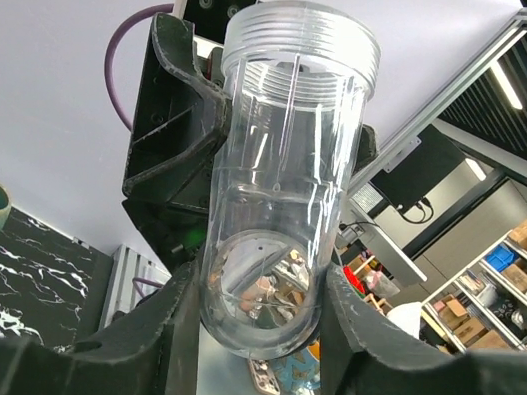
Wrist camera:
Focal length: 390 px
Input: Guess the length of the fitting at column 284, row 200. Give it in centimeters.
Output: 11.6
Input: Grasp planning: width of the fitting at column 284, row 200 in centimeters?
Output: 4.7
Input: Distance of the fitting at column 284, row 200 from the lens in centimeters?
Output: 12.9
